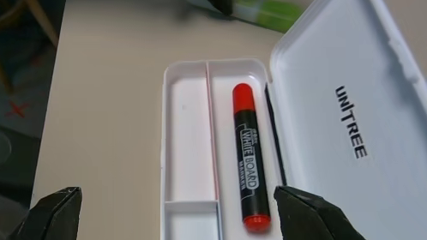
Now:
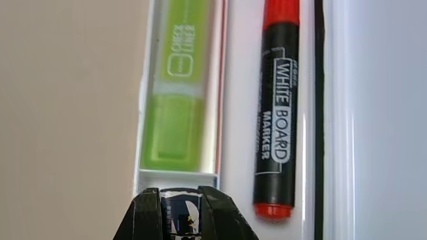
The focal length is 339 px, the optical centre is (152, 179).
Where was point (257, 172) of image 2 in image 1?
[242, 198]
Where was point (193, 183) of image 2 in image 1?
[201, 209]
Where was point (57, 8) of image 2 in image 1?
[103, 116]
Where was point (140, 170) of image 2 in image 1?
[165, 202]
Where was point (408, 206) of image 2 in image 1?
[336, 197]
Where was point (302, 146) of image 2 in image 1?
[270, 179]
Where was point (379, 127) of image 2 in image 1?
[312, 158]
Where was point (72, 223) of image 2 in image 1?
out of view
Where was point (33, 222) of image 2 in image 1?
out of view
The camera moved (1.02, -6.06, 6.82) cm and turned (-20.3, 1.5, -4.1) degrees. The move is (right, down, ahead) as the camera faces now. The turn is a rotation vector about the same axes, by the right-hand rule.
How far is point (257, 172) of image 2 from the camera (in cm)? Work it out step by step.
Match in image 1: (242, 198)
Lens distortion: small
With the camera's turn undone = (242, 198) rotated by (20.3, -1.5, 4.1) degrees = (239, 82)
Parallax in y = 82 - 172 = -90 px
Pixels from centre = 82 - 179 = -97 px
Depth = (focal length × move down - pixels from centre × move ahead) / parallax = (339 × (-6.06) - (-97) × 6.82) / (-90) = (-2054.34 - (-661.54)) / (-90) = -1392.8 / (-90) = 15.5 cm
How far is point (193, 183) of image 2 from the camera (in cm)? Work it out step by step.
Match in image 1: (201, 209)
Lens distortion: small
With the camera's turn undone = (201, 209) rotated by (20.3, -1.5, 4.1) degrees = (195, 90)
Parallax in y = 90 - 183 = -93 px
Pixels from centre = 90 - 179 = -89 px
Depth = (focal length × move down - pixels from centre × move ahead) / parallax = (339 × (-6.06) - (-89) × 6.82) / (-93) = (-2054.34 - (-606.98)) / (-93) = -1447.36 / (-93) = 15.6 cm
